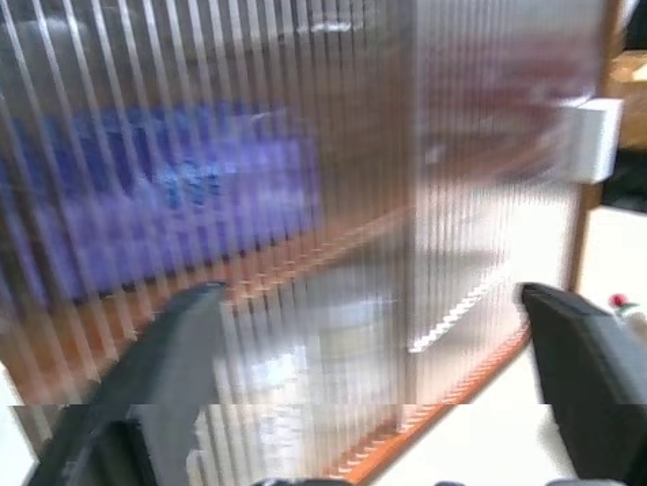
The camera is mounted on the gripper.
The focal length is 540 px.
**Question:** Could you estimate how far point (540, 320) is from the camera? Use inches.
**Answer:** 4.1 inches

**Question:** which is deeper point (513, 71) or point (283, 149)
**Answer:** Point (513, 71)

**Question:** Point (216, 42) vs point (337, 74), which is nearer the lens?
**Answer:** Point (216, 42)

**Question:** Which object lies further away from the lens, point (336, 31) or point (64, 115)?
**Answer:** Point (336, 31)

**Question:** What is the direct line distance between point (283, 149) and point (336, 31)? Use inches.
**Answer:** 1.9 inches

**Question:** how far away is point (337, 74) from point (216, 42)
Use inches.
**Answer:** 2.1 inches

